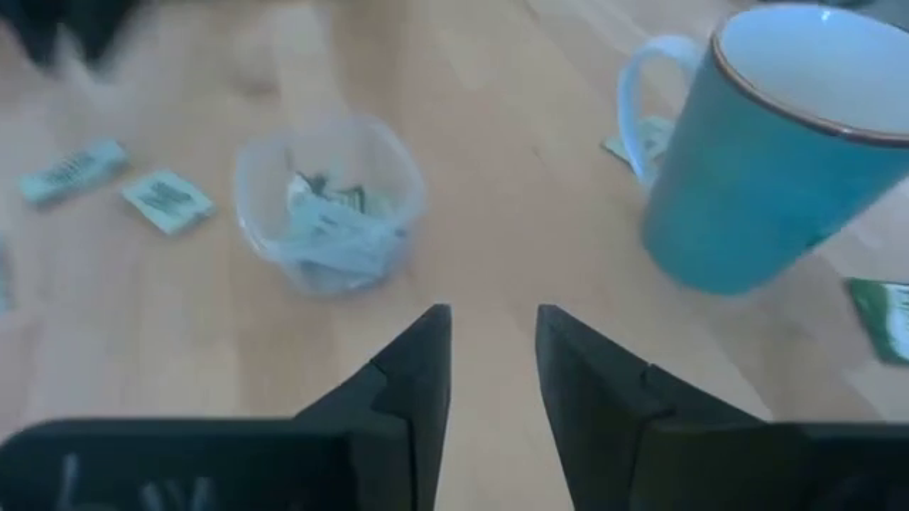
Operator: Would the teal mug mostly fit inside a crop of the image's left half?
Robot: no
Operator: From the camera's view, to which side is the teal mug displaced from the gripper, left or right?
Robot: right
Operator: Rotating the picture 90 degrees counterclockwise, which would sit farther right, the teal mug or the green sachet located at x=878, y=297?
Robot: the green sachet
